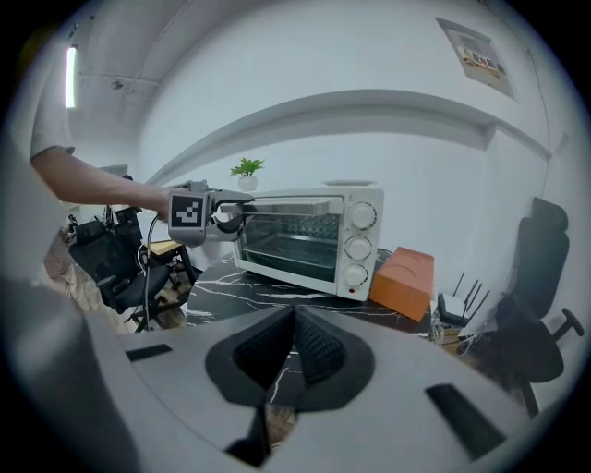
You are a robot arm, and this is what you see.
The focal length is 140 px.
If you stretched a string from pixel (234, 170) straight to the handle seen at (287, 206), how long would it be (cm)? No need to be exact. 24 cm
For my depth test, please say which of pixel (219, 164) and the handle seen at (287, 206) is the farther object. pixel (219, 164)
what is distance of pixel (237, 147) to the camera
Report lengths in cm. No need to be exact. 91 cm
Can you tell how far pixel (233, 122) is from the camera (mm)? 701 mm
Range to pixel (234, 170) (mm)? 363 mm
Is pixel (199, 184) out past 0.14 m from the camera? yes
